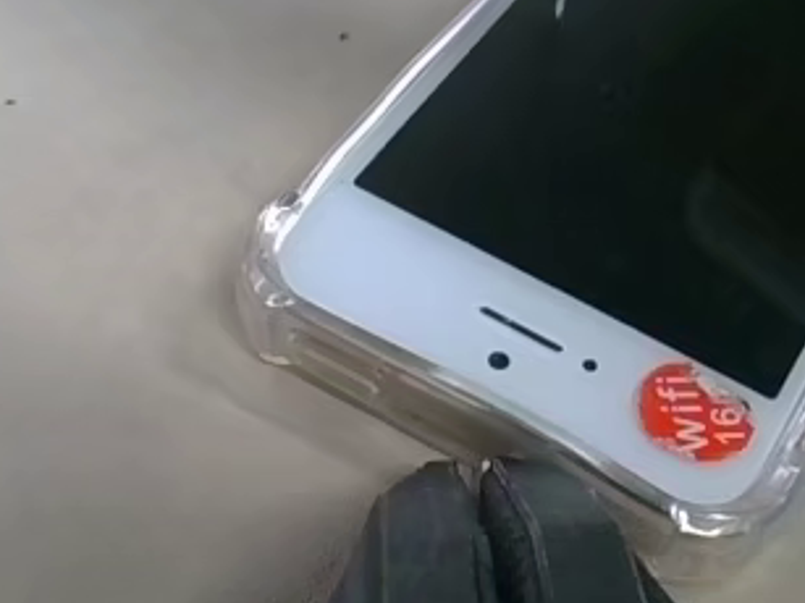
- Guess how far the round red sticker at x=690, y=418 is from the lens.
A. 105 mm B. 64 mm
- A
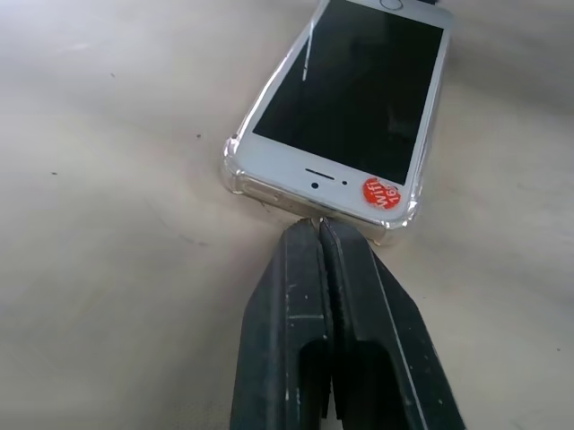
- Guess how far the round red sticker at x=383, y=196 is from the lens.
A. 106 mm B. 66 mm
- A
